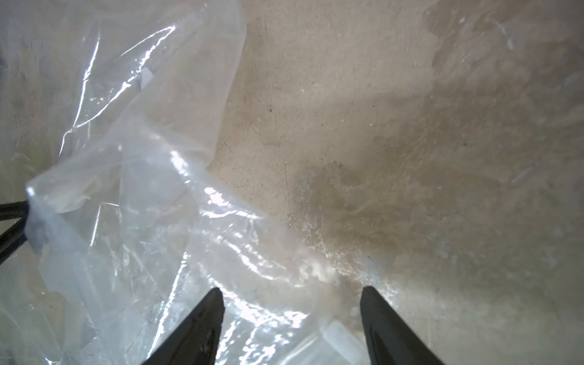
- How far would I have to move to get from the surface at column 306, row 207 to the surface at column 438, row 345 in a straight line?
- Approximately 0.108 meters.
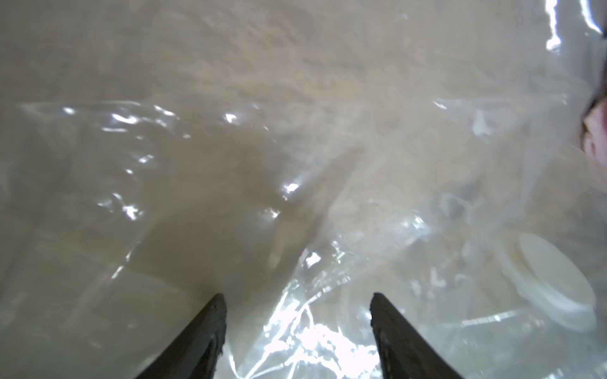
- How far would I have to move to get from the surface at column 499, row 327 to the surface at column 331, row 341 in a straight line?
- Approximately 0.190 meters.
